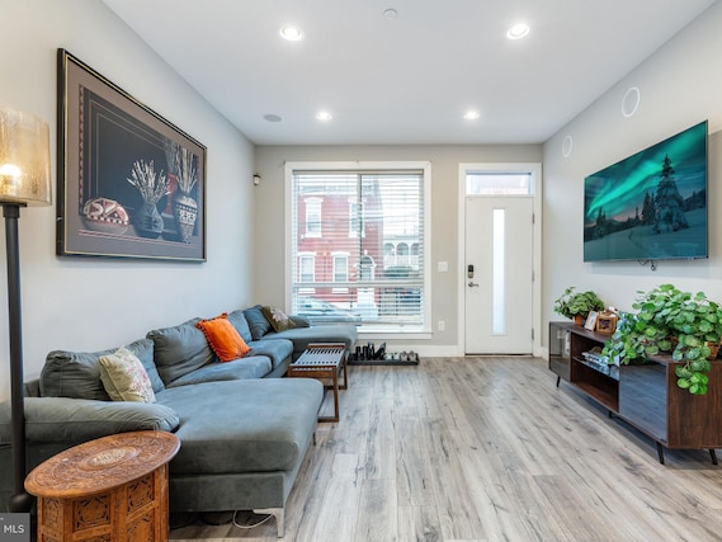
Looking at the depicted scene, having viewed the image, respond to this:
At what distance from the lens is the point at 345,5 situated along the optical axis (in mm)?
2153

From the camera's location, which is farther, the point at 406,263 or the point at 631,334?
the point at 406,263

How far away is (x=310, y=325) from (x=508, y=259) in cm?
271

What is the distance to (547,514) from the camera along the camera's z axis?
5.65 ft

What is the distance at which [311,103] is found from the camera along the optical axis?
3441 millimetres

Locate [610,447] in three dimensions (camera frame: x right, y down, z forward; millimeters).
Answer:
(1647, 1167, 2401)

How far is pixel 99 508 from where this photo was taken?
44.8 inches

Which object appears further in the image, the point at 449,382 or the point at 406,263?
the point at 406,263

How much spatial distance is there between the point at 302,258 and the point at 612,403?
359 centimetres

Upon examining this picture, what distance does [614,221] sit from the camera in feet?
10.1

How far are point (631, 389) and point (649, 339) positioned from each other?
16.8 inches

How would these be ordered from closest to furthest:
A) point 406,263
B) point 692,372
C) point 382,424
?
point 692,372
point 382,424
point 406,263

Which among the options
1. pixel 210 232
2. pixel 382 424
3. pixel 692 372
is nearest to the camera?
pixel 692 372

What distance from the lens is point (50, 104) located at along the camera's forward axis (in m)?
1.74

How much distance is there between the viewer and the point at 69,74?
1.81 metres

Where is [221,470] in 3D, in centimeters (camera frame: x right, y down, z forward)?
(-61, 86, 150)

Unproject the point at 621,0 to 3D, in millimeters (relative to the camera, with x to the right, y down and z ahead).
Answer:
(1561, -1630, 2187)

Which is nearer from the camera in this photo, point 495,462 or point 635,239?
point 495,462

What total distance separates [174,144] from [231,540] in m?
2.68

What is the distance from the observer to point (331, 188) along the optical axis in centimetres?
479

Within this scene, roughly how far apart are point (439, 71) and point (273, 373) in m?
2.90

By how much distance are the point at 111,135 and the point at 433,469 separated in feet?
9.16

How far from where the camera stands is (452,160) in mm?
4680
